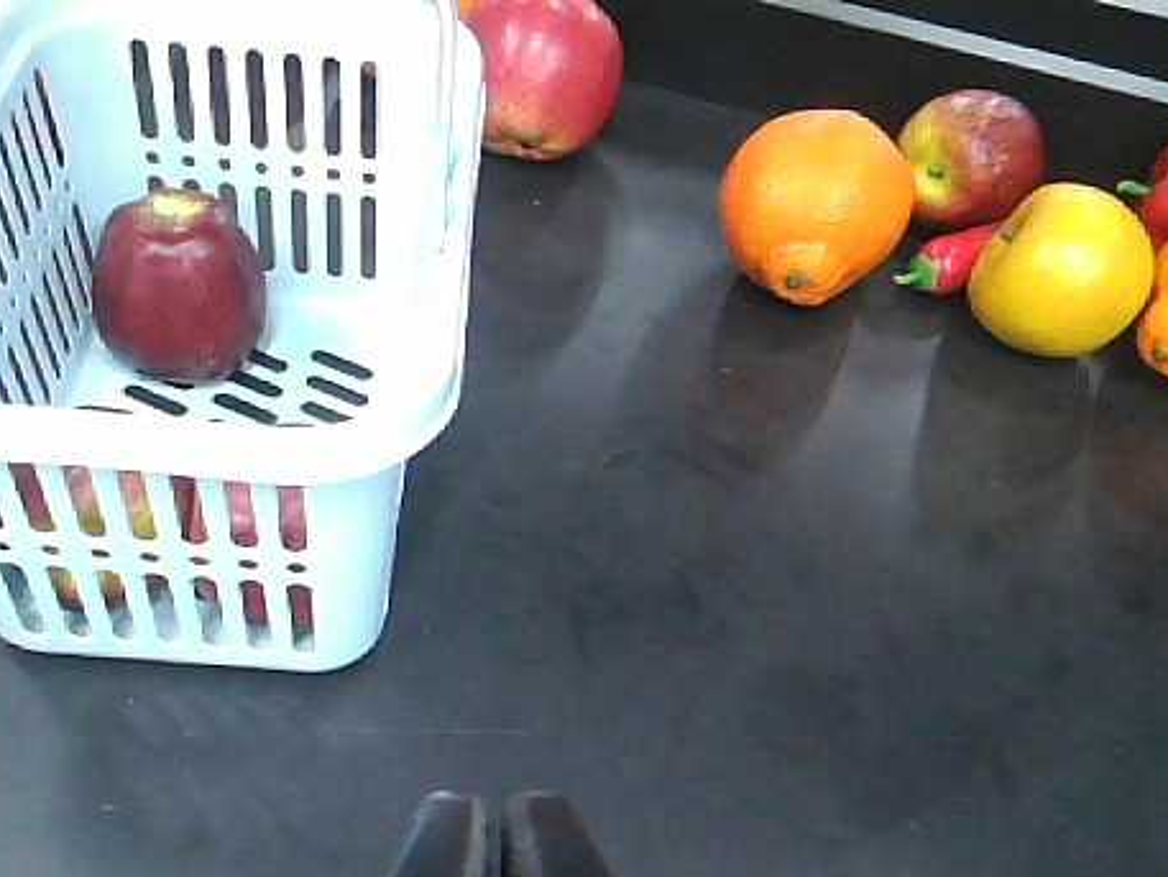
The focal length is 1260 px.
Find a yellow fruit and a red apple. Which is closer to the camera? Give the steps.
Yellow fruit: pixel (1059, 282), depth ≈ 59.9 cm
Red apple: pixel (180, 287), depth ≈ 53.2 cm
Compare the depths: 53.2 < 59.9
Answer: red apple
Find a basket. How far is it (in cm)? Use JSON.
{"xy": [123, 512], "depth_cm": 40.6}
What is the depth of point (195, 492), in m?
0.409
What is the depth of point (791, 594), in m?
0.536
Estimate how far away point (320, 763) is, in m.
0.466
